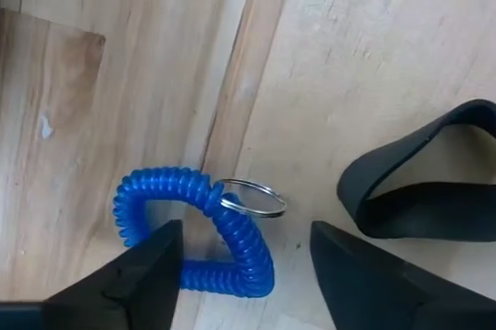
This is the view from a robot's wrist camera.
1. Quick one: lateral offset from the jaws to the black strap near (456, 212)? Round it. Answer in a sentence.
The left-right offset of the black strap near (456, 212) with respect to the end effector is 0.06 meters to the right.
